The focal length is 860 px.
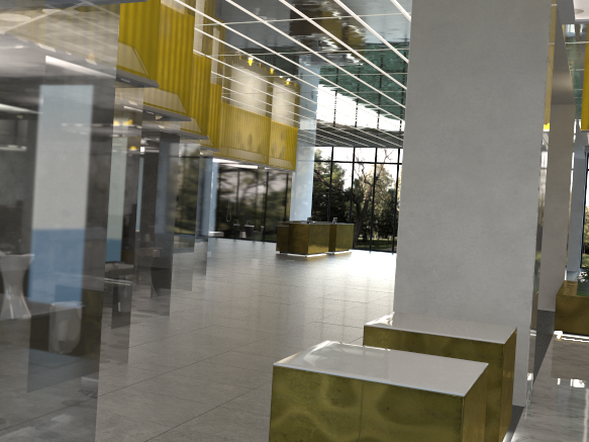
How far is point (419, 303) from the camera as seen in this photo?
1249 centimetres

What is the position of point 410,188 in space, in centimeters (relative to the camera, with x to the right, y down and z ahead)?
(146, -44, 1252)

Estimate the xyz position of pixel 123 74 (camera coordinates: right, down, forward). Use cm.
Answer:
(-212, -188, 1094)

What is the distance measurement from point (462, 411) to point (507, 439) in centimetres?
421

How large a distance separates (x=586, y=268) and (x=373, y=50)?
7627 mm

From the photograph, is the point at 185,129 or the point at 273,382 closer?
the point at 273,382

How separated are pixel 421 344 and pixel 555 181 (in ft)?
55.9

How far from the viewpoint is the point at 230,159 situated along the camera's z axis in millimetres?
32745

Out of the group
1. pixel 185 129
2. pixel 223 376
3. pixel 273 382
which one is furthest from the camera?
pixel 185 129

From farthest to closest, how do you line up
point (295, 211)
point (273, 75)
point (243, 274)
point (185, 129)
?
point (295, 211) > point (243, 274) > point (273, 75) > point (185, 129)

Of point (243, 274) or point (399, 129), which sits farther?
point (399, 129)

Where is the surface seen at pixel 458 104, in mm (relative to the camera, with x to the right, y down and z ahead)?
(2027, -1525, 12359)

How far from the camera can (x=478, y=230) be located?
12.3m

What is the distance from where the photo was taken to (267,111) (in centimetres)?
3482

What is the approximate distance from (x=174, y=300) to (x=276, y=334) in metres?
4.26

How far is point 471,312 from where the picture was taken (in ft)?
40.4

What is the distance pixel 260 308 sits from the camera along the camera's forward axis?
19.7 m

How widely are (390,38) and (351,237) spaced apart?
1238 inches

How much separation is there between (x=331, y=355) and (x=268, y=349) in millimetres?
7158

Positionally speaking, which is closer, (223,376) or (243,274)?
(223,376)

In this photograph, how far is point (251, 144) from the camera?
34891 millimetres

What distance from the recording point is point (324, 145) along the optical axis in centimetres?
5245

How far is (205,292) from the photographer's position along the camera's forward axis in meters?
22.1
